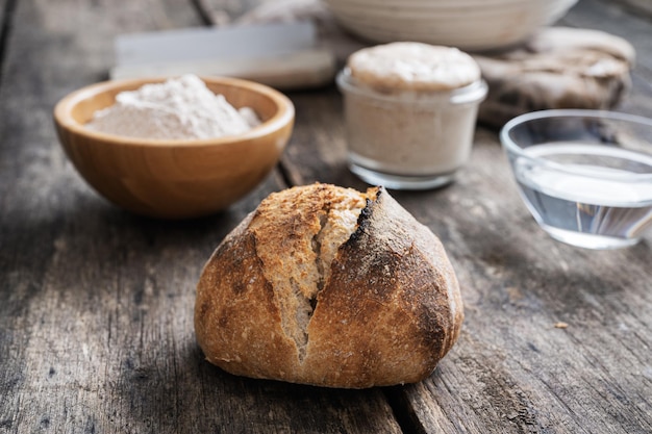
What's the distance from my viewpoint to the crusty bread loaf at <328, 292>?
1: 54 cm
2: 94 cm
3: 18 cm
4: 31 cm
1
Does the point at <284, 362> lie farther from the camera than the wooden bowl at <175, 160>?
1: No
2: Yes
1
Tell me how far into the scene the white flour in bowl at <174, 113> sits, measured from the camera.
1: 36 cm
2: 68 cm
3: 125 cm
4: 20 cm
2
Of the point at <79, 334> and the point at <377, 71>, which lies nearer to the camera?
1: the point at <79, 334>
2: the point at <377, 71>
1
